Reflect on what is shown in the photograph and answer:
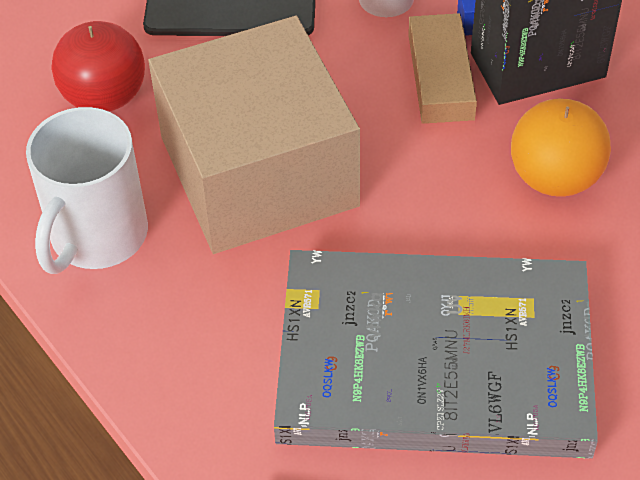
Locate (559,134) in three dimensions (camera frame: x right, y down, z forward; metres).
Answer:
(0.177, -0.078, 1.033)

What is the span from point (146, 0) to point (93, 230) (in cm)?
29.3

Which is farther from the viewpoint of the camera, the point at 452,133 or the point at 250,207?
the point at 452,133

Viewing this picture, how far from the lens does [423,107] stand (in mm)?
1115

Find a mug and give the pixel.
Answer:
[92,209]

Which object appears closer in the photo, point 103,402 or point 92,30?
point 103,402

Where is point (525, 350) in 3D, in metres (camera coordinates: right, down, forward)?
(0.143, 0.077, 0.970)

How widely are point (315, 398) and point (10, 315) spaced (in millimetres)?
1121

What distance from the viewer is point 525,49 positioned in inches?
43.21

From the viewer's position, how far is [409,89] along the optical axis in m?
1.155

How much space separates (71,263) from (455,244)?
290 mm

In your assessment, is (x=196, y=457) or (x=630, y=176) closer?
(x=196, y=457)

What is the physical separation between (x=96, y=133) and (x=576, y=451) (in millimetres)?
415

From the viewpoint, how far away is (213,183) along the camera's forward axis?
3.256ft

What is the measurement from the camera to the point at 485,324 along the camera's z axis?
0.984 m

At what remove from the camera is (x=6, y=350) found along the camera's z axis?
1948mm

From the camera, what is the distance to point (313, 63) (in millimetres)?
1048

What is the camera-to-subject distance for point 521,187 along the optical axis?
3.575 ft
